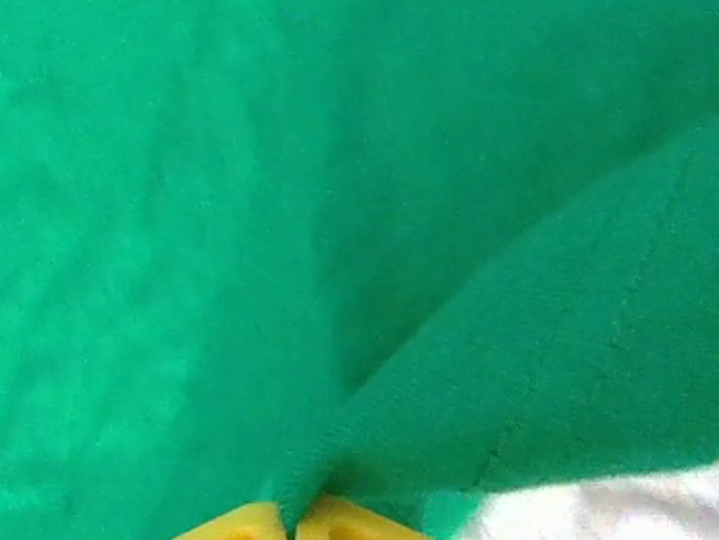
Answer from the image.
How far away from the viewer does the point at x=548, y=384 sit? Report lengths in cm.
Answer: About 12.9 centimetres.
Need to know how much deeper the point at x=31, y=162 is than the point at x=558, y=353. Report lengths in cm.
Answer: About 8.7 centimetres.
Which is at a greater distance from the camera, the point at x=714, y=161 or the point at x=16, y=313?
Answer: The point at x=16, y=313.
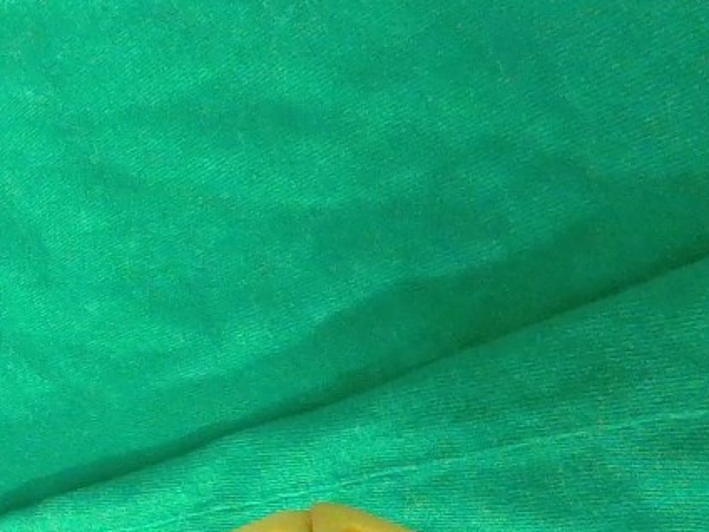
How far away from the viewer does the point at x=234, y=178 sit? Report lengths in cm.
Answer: About 12.0 centimetres.
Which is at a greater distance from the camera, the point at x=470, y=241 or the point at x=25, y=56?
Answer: The point at x=25, y=56.
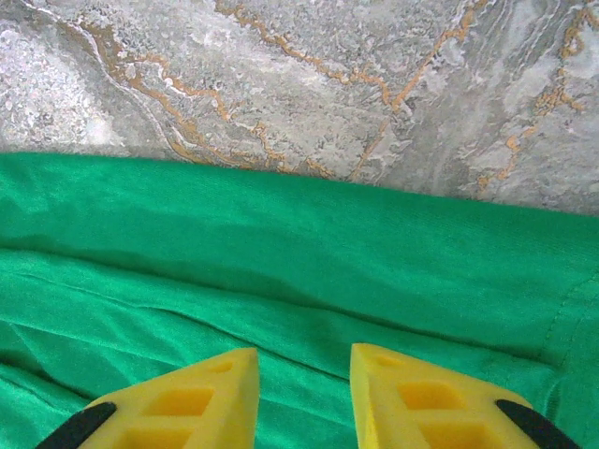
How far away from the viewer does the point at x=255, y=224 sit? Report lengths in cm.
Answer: About 13.3 centimetres.
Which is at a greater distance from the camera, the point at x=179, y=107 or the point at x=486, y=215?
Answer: The point at x=179, y=107.
